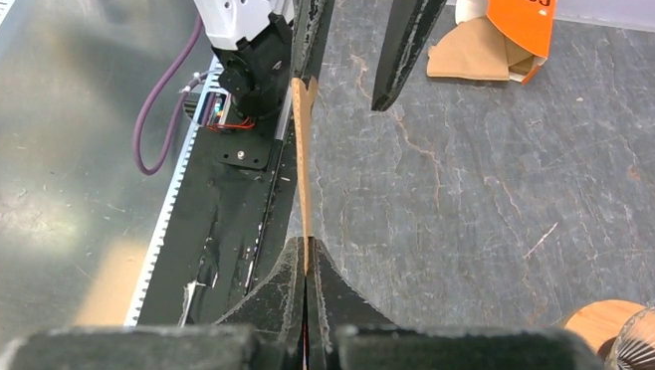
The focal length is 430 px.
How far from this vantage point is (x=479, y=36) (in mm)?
642

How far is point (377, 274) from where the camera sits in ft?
1.674

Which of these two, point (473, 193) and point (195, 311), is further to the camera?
point (473, 193)

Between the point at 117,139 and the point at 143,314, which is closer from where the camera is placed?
the point at 143,314

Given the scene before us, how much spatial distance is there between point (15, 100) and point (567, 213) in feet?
2.496

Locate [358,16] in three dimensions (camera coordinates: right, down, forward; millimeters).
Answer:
(48, -262, 677)

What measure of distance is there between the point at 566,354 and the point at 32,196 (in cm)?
63.3

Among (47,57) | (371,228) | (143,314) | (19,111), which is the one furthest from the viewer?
(47,57)

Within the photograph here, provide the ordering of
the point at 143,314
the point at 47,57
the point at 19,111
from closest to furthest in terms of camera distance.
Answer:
the point at 143,314
the point at 19,111
the point at 47,57

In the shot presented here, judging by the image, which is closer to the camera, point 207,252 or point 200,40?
point 207,252

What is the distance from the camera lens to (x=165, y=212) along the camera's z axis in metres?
0.527

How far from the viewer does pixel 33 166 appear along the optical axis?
546mm

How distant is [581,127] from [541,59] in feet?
0.367

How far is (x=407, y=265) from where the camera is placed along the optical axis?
516 millimetres

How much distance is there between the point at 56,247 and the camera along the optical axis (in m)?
0.504

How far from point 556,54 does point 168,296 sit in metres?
0.645

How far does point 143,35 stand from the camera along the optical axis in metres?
0.643

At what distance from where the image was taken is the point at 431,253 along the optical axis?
0.523m

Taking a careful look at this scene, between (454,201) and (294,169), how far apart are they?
210 mm

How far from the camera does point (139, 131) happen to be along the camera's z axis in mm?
523

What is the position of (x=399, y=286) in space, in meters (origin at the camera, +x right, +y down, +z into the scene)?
(0.085, 0.120, 0.505)

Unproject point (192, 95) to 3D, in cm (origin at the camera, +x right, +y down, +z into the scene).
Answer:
(-19.0, -12.5, 60.1)

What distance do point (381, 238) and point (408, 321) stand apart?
103 millimetres
